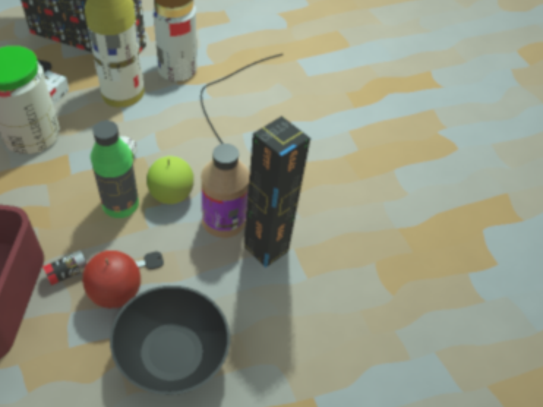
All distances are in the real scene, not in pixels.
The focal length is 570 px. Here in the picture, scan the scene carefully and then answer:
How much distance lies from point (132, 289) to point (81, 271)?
89 millimetres

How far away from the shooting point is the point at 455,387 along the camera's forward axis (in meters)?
0.635

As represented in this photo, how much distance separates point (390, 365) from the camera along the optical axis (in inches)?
25.32

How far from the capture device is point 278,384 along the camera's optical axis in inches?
24.22

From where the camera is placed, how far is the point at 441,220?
2.558 ft

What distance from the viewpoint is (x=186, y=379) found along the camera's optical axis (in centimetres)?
59.9

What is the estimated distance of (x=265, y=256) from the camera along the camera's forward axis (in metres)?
0.693

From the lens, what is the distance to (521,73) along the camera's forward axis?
0.977 meters

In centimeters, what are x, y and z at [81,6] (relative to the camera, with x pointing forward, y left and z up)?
(89.2, 30.0, 30.9)

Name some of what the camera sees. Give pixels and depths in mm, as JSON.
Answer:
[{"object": "bowl", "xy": [170, 340], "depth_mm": 631}, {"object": "jar", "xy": [18, 98], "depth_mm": 721}, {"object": "battery", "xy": [65, 267], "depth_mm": 656}]

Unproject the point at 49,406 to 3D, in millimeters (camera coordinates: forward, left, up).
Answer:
(571, 238, -219)

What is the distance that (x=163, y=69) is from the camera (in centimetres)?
90.4
